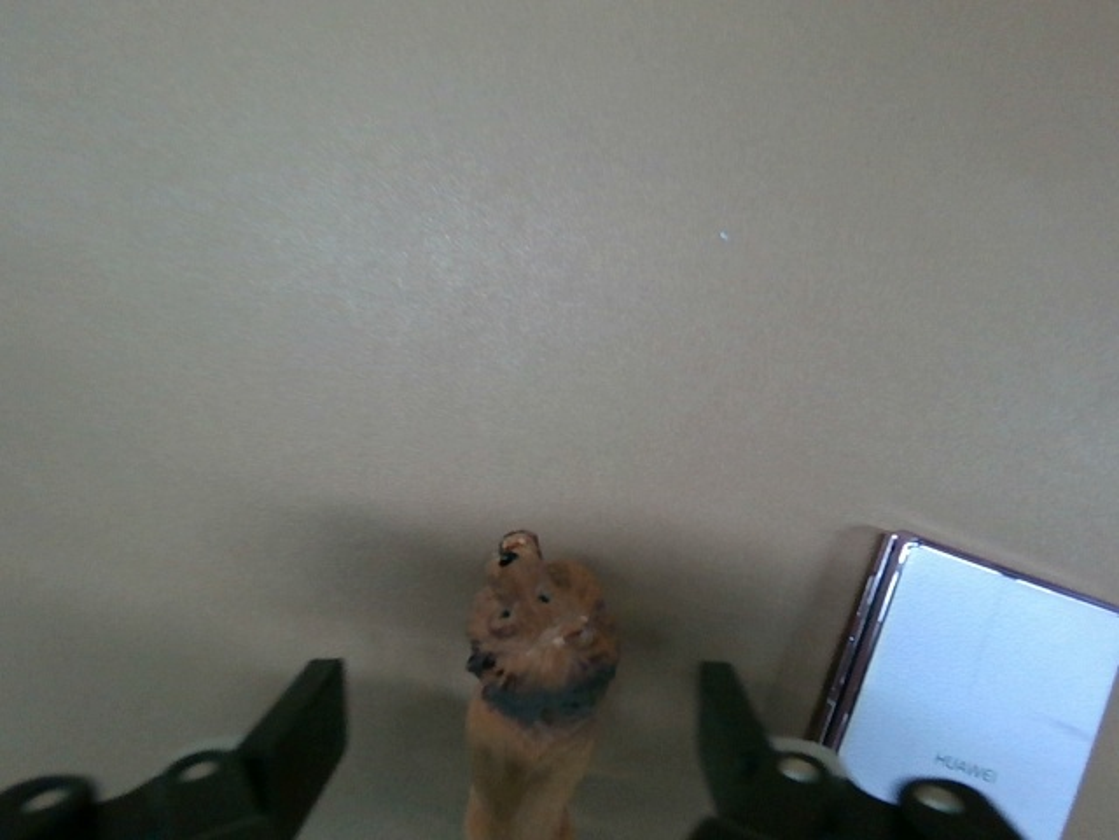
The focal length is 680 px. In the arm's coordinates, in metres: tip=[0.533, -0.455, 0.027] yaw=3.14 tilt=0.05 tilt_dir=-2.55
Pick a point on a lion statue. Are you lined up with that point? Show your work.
Lion statue: pixel (534, 672)
Spot straight below the gripper: (522, 684)
Offset right in the image ≈ 0.003 m
Offset up in the image ≈ 0.012 m
Image right, in the arm's axes = (cos(yaw), sin(yaw)) = (cos(3.14), sin(3.14)) = (-1.000, 0.002)
Image up, in the arm's axes = (-sin(yaw), cos(yaw)) = (-0.002, -1.000)
Move = offset right × image right + offset up × image up = 0.003 × (-1.000, 0.002) + 0.012 × (-0.002, -1.000) = (-0.003, -0.012) m
Goal = tip + move = (0.533, -0.455) + (-0.003, -0.012) = (0.530, -0.467) m
Distance to move = √((-0.003)² + (-0.012)²) = 0.012 m
Lined up (within 0.02 m)? 0.012 < 0.02, so yes
